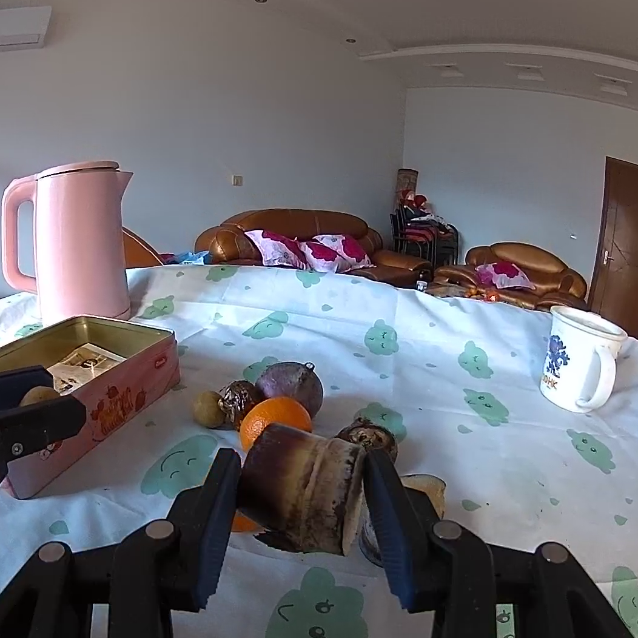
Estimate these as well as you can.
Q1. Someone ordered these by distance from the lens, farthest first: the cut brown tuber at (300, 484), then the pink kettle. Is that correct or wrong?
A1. wrong

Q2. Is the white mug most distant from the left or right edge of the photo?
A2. left

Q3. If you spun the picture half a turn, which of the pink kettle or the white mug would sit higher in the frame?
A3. the white mug

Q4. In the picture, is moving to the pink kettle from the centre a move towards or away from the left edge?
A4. towards

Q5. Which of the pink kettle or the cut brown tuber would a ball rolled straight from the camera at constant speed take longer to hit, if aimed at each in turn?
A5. the pink kettle

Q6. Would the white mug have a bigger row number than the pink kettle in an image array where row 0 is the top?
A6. yes

